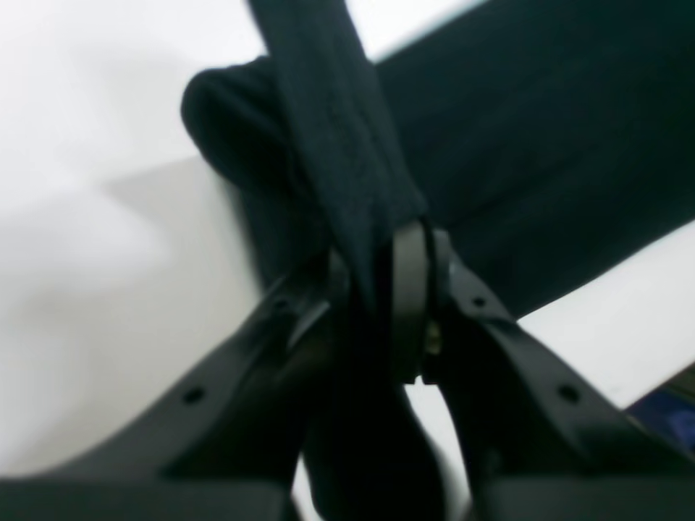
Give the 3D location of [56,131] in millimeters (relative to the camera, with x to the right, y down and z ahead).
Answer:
(-128, -57, 186)

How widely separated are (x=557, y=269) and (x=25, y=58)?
25.7cm

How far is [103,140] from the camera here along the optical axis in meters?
0.185

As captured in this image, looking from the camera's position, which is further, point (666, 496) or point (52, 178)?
point (52, 178)

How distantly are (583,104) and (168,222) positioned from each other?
0.200 metres

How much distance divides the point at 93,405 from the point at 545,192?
227mm

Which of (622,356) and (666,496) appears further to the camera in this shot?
(622,356)

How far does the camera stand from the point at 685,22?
0.610 ft

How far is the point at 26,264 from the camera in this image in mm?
189

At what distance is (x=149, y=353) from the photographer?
18.9 centimetres

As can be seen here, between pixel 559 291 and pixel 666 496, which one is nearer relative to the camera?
pixel 666 496

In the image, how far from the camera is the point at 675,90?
187 millimetres

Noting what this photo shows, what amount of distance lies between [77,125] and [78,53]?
31 millimetres

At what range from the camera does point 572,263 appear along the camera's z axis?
0.579 feet

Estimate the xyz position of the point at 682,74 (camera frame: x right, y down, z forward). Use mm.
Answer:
(174, -97, 187)

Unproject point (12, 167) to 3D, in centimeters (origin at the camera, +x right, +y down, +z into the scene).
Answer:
(-14.7, -4.1, 18.8)

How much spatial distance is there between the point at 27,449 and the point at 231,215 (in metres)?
0.142

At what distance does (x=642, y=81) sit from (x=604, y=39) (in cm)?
2.9

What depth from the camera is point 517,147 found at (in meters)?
0.169

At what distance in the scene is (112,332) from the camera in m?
0.189

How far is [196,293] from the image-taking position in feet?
0.613
